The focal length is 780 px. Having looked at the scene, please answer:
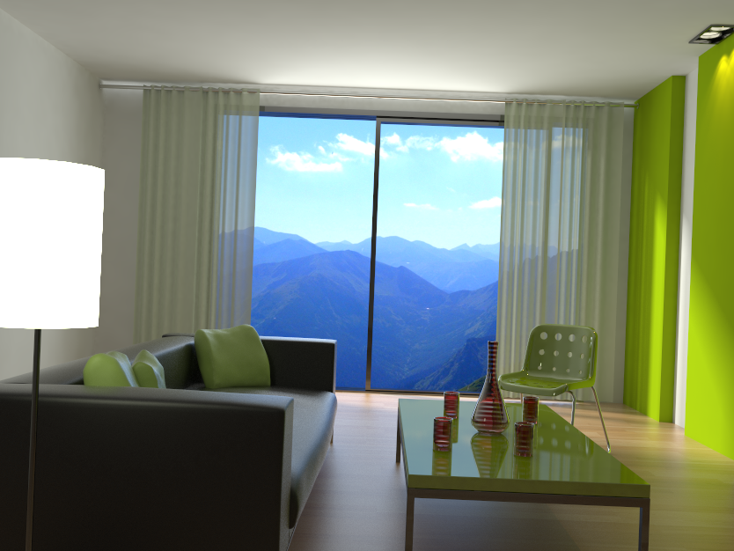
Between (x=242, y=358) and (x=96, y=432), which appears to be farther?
(x=242, y=358)

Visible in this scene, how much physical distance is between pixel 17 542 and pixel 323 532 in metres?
1.19

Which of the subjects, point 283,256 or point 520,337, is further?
point 283,256

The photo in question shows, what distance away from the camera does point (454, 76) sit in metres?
6.20

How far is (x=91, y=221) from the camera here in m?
1.92

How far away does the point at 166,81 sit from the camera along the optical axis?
22.2ft

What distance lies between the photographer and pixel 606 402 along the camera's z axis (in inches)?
268

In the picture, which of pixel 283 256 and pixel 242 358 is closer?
pixel 242 358

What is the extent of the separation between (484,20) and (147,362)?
3.05 m

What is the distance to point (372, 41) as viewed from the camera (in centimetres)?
539

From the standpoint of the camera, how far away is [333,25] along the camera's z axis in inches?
200

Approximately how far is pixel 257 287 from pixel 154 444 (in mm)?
10667

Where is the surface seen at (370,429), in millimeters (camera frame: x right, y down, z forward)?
(21, 1020, 5186)

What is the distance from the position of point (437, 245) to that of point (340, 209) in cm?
174

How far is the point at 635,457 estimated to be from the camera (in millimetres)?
4626

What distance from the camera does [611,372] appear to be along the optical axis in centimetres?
665

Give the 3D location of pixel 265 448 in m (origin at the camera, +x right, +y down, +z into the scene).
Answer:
(-0.29, 0.49, 2.20)

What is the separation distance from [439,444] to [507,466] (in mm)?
316

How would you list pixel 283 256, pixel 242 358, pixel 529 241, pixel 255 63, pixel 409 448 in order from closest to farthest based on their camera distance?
pixel 409 448 < pixel 242 358 < pixel 255 63 < pixel 529 241 < pixel 283 256

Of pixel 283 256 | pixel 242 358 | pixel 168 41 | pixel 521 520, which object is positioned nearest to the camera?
pixel 521 520

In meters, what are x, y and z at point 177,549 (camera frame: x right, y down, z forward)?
(-0.53, 0.77, 2.20)

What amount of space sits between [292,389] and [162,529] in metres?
2.13

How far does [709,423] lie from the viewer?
5.00m
